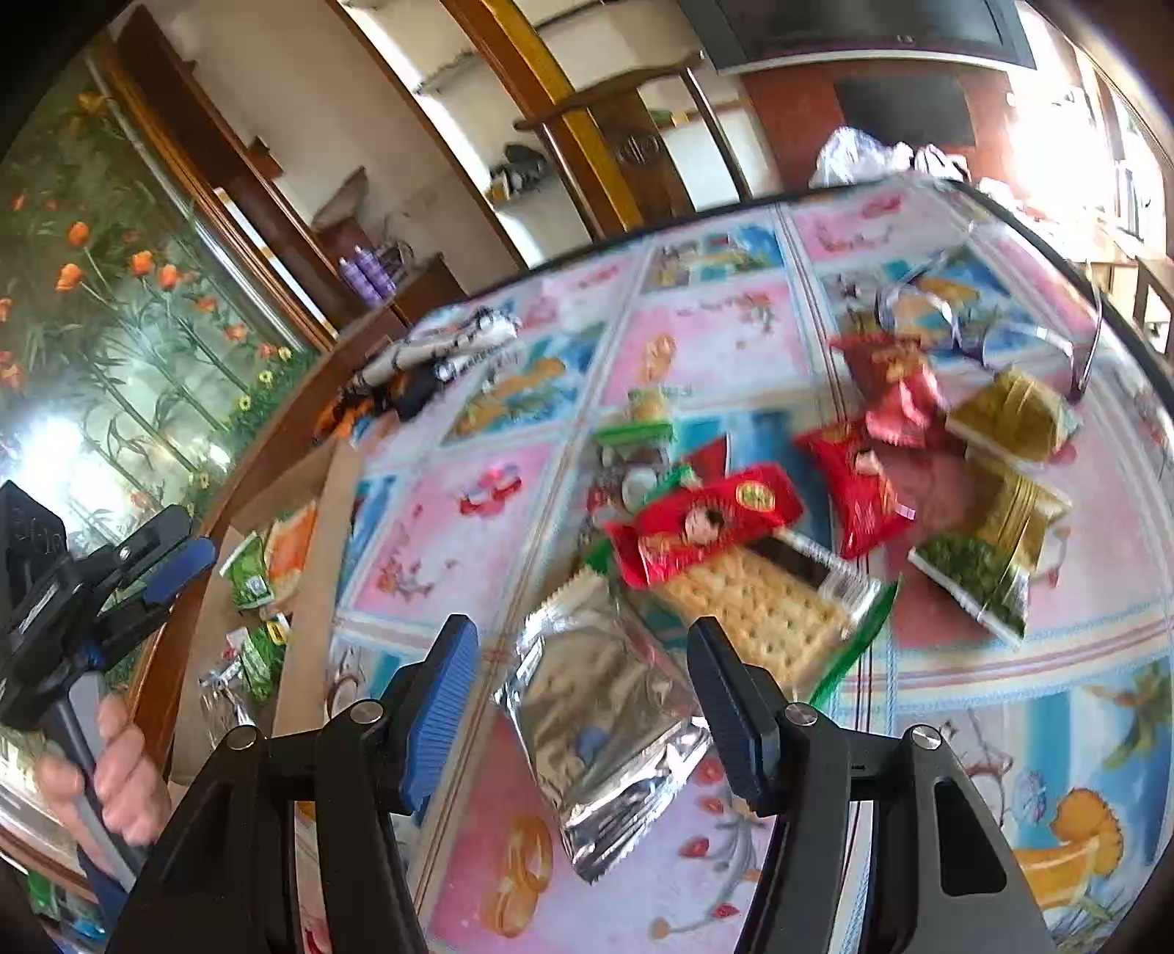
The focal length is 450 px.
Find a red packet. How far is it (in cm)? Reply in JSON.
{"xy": [687, 528], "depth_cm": 14.5}
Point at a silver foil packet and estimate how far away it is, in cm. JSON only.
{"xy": [588, 763], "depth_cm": 12.0}
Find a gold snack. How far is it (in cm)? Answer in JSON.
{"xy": [780, 627], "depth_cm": 12.7}
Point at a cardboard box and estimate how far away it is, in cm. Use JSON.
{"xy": [295, 697], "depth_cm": 20.4}
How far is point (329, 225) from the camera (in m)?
1.183
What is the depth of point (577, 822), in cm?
10.8
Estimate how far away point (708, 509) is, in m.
0.145
